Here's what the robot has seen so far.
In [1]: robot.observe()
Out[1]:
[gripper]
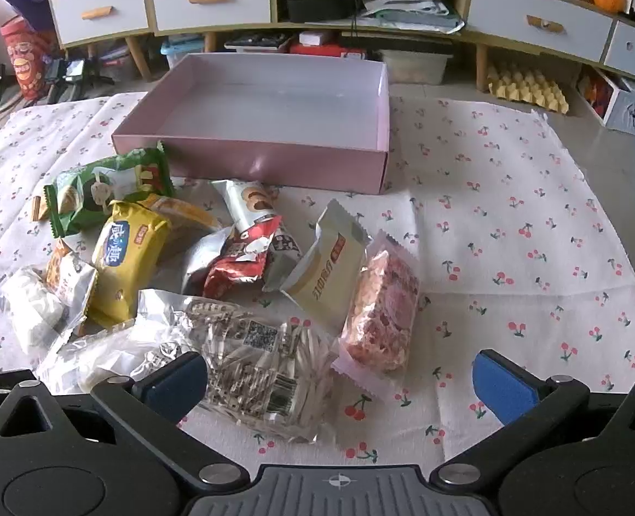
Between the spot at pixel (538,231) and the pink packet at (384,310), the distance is 18.4 centimetres.
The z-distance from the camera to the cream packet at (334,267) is 25.9 centimetres.
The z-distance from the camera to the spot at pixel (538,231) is 31.8 centimetres.
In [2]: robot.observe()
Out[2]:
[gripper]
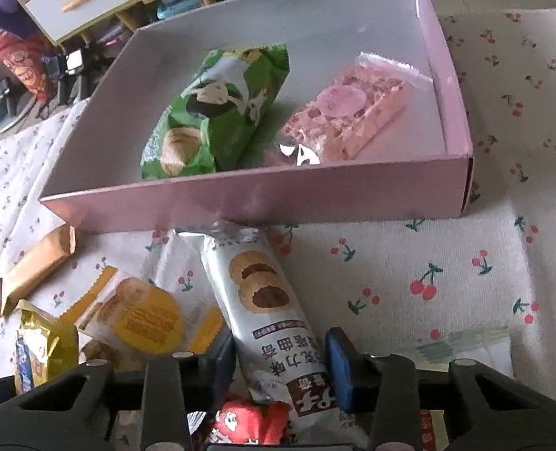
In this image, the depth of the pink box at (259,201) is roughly 19.0 centimetres.
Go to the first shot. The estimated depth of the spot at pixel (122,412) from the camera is 7.3 centimetres.
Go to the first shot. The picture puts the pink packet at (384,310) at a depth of 23.2 centimetres.
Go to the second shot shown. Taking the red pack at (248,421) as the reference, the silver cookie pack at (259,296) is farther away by 2.6 centimetres.
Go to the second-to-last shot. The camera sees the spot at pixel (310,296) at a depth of 24.0 centimetres.
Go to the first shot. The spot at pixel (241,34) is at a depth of 109.1 centimetres.
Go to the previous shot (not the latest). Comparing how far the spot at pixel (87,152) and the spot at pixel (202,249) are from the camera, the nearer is the spot at pixel (202,249).
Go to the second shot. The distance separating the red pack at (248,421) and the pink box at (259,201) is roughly 10.9 centimetres.
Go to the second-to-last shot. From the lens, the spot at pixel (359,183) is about 34.1 centimetres away.
